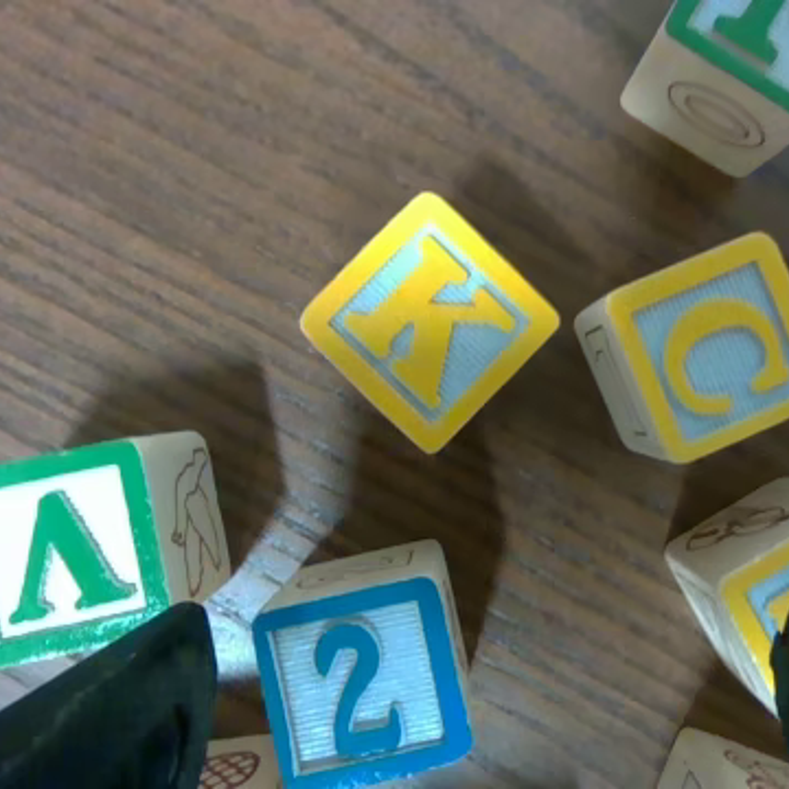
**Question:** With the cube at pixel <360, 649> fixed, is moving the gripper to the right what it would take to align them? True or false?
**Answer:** false

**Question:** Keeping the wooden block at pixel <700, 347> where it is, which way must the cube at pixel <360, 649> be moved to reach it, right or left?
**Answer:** right

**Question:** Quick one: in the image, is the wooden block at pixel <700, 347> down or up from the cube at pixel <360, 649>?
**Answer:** up

